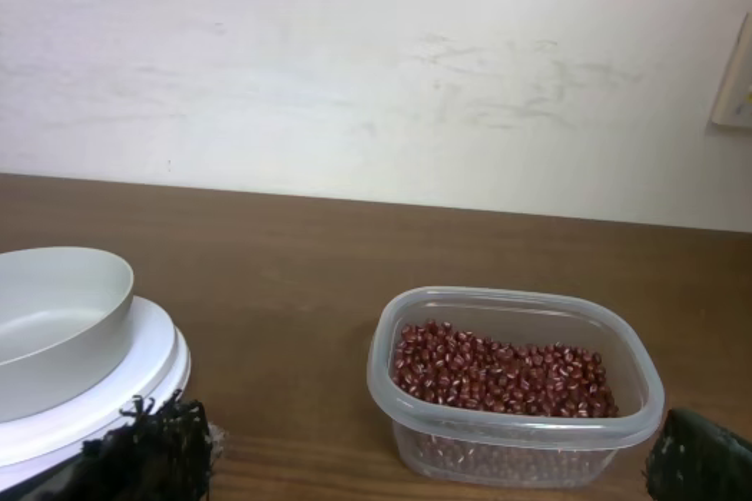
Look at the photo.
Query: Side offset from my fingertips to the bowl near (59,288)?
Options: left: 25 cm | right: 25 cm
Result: left: 25 cm
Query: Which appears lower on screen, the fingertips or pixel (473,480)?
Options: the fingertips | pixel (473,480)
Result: pixel (473,480)
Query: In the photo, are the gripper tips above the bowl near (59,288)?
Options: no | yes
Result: no
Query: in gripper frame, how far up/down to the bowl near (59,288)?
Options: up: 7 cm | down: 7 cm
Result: down: 7 cm
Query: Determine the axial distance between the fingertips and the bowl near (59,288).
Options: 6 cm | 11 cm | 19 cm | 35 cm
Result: 19 cm
